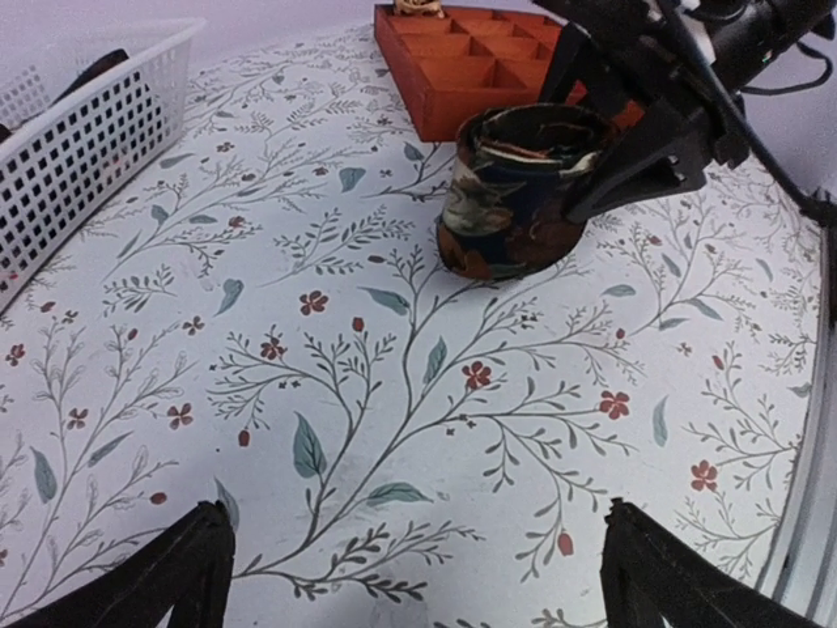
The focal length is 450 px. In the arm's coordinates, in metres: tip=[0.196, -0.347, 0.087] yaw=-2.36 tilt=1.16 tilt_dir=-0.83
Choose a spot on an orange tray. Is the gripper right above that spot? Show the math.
Orange tray: at (472, 62)
Where the gripper would land: (397, 573)
Error right in the image ≈ 0.061 m
Error up in the image ≈ 0.409 m
Image right, in the arm's axes = (cos(yaw), sin(yaw)) = (cos(-2.36), sin(-2.36)) = (-0.710, -0.704)
Image up, in the arm's axes = (-sin(yaw), cos(yaw)) = (0.704, -0.710)
Move = error right × image right + error up × image up = 0.061 × (-0.710, -0.704) + 0.409 × (0.704, -0.710) = (0.245, -0.333) m
New position = tip + move = (0.196, -0.347) + (0.245, -0.333) = (0.441, -0.680) m
Distance to move = √(0.245² + (-0.333)²) = 0.413 m
Lined up (within 0.02 m)? 0.413 ≥ 0.02, so no
